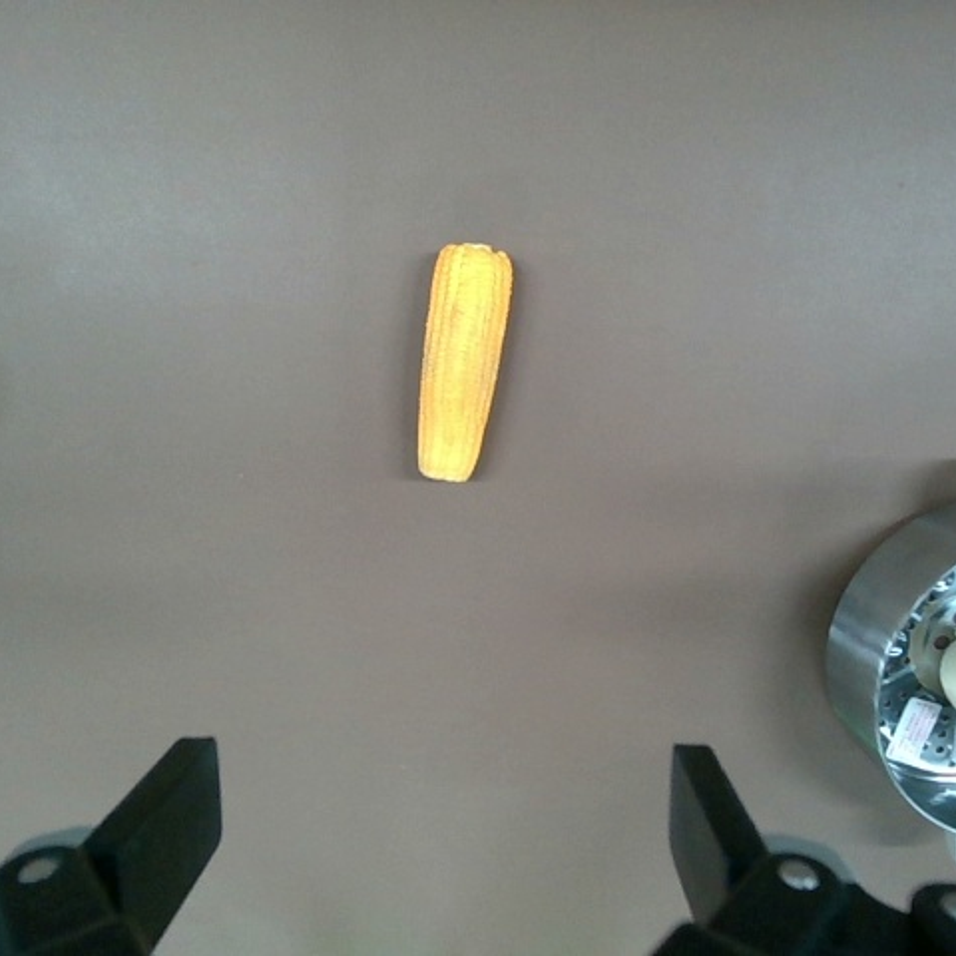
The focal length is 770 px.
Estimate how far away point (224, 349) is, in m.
0.53
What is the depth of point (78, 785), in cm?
59.1
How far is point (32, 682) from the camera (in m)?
0.57
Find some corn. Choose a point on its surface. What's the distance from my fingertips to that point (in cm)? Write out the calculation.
Where the fingertips would meet: pixel (452, 761), depth ≈ 16.4 cm
Corn: pixel (469, 307), depth ≈ 48.2 cm
Ahead = object depth - fingertip depth = 48.2 - 16.4 = 31.8 cm
Right of the fingertips ≈ -1.0 cm
Down from the fingertips ≈ -16.8 cm
Straight-line distance = √(ahead² + right² + down²) = √(31.8² + (-1.0)² + (-16.8)²) = 36.0 cm
